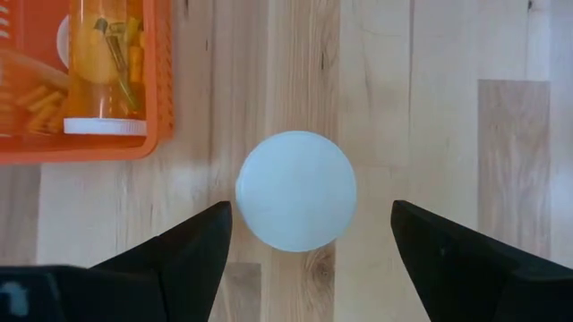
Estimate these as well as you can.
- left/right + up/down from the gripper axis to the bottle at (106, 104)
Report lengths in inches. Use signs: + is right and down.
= (-3.9, -1.4)
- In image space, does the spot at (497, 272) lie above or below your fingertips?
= below
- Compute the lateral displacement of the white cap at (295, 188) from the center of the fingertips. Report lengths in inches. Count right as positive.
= -0.3
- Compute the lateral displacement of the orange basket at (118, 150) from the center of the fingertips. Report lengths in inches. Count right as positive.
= -3.1
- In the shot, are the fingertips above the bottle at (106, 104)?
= no
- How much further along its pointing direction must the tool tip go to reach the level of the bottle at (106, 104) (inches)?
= 1.7
